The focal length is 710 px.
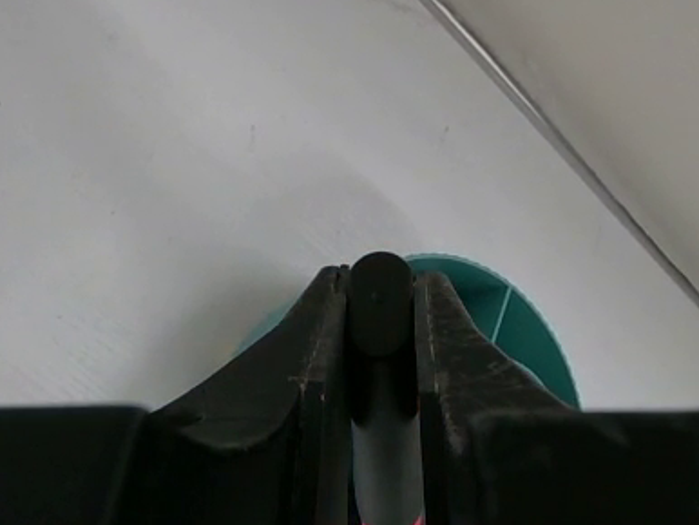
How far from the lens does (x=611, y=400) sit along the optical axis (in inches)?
18.42

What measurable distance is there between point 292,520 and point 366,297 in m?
0.057

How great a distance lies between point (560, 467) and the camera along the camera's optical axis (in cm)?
3.2

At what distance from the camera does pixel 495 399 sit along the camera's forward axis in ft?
0.264

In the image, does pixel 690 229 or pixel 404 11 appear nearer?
pixel 404 11

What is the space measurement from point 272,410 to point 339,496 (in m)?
0.031

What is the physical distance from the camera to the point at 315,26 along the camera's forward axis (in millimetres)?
396

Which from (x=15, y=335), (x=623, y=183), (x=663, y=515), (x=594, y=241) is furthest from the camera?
(x=623, y=183)

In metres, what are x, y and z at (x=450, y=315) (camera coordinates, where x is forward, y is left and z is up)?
(0.112, -0.016, -0.008)

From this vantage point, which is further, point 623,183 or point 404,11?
point 623,183

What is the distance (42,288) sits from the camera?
294 millimetres

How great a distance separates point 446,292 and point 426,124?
31.5 cm

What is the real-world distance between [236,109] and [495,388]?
0.976 feet

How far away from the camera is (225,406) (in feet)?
0.264

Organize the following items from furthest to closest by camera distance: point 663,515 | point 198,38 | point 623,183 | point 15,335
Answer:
1. point 623,183
2. point 198,38
3. point 15,335
4. point 663,515

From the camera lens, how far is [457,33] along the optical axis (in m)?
0.464

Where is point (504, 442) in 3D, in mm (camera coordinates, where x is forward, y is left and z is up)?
(34, -7, -9)

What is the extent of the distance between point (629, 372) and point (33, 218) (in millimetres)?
384

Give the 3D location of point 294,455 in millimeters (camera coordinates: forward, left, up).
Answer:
(68, 5, -18)

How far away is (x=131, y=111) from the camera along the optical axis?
0.328m

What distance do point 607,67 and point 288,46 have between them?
220mm

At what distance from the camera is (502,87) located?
47.7 cm
